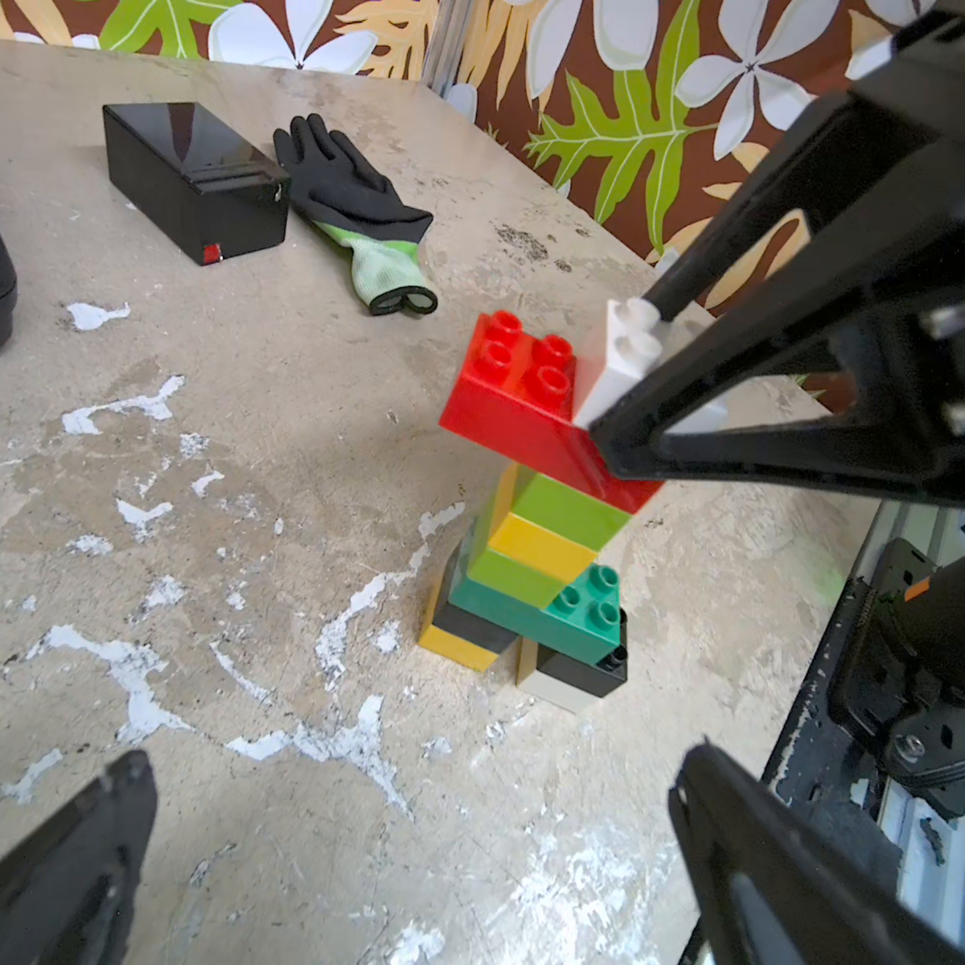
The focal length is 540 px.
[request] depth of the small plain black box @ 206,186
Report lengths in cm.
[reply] 31.7 cm.
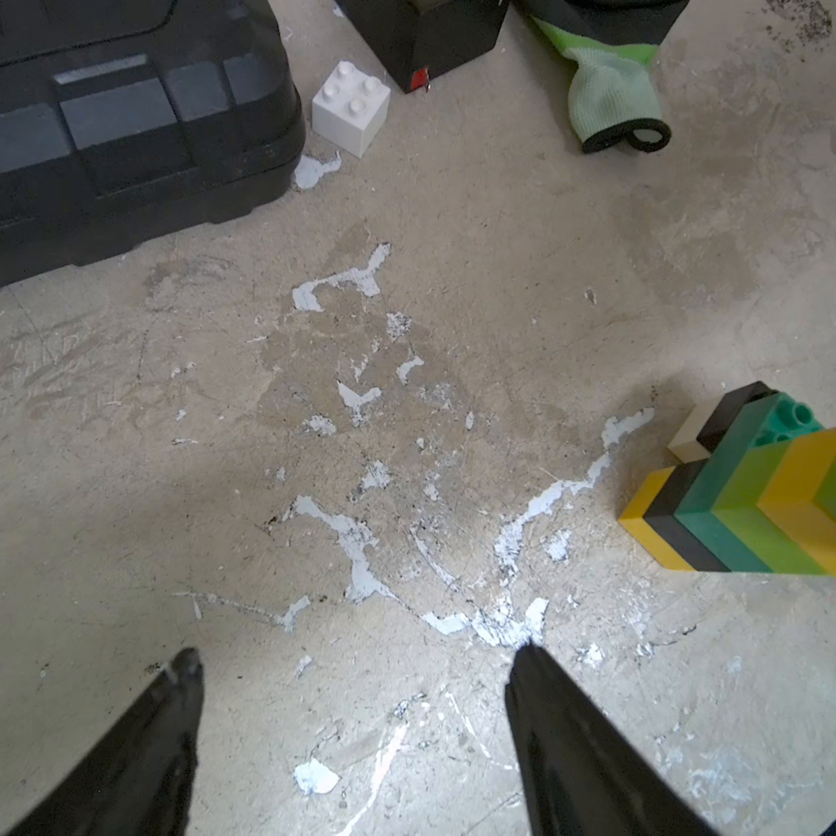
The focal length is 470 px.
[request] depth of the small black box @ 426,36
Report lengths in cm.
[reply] 25.2 cm.
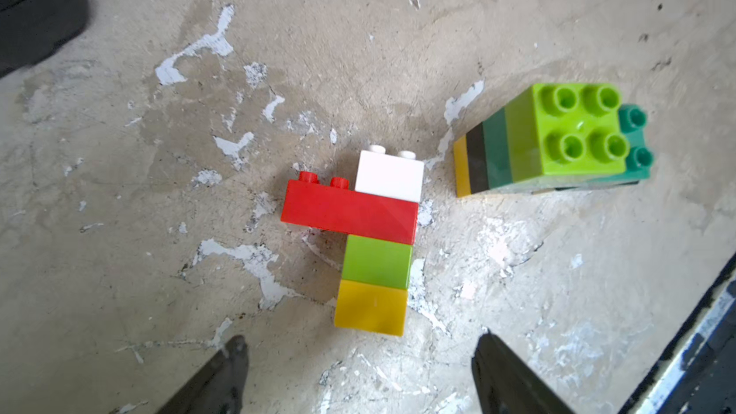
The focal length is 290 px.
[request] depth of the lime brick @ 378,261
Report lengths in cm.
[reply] 13.8 cm.
